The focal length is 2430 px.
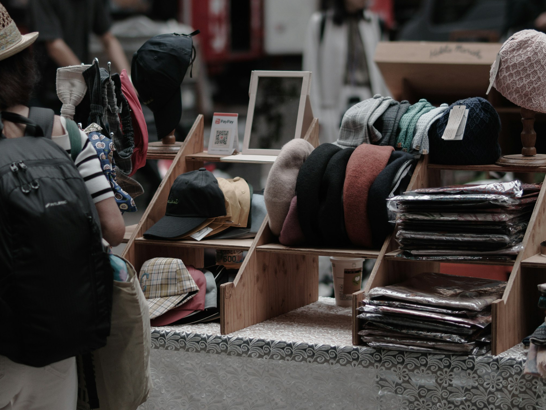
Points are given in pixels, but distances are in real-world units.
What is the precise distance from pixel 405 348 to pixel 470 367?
7.5 inches

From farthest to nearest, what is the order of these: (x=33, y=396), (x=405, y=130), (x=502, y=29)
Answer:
(x=502, y=29)
(x=405, y=130)
(x=33, y=396)

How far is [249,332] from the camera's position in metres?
6.85

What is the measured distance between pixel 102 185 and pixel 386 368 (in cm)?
94

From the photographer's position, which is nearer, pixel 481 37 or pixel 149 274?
pixel 149 274

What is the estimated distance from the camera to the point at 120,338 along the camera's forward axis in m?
5.98

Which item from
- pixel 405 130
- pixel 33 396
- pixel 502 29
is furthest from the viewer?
pixel 502 29

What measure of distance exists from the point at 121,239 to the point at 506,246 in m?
1.04

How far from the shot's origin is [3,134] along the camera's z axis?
568 cm

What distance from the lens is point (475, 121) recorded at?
6.72 metres

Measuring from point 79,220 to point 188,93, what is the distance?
21677mm

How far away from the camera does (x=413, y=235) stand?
6.44 metres

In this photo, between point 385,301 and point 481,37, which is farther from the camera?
point 481,37

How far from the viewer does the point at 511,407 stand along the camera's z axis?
613 centimetres

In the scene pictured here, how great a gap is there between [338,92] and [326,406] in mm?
10181

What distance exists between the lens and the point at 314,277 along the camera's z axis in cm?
776

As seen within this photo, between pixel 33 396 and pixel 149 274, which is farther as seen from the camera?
pixel 149 274

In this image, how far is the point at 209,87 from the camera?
30339 mm

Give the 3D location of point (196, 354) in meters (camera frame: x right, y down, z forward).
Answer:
(-0.22, 0.42, 6.91)

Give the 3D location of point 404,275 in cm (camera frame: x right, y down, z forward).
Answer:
(38, 20, 696)

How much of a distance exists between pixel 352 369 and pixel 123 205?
2.96ft

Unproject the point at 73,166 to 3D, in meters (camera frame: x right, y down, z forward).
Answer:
(-0.46, -0.09, 5.66)

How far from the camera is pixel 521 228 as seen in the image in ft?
21.6
